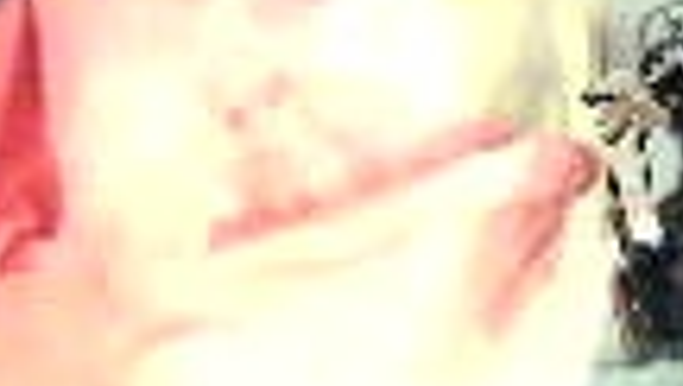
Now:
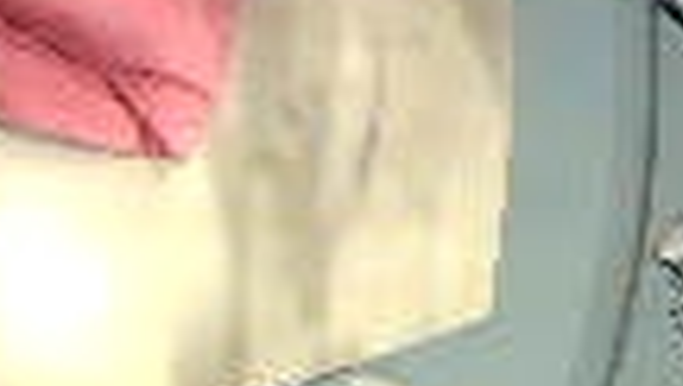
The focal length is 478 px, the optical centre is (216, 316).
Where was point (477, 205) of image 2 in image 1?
[572, 385]
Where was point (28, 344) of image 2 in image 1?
out of view
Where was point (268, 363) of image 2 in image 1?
out of view
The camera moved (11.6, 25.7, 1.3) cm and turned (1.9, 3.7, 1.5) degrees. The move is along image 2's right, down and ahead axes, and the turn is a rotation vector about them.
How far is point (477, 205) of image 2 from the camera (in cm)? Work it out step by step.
In image 1: (572, 385)
Lens distortion: too large to triangulate
Depth by eye ≈ 59.4 cm
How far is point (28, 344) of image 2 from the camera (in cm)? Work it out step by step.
In image 1: out of view, so can't triangulate
Depth by eye ≈ 30.0 cm
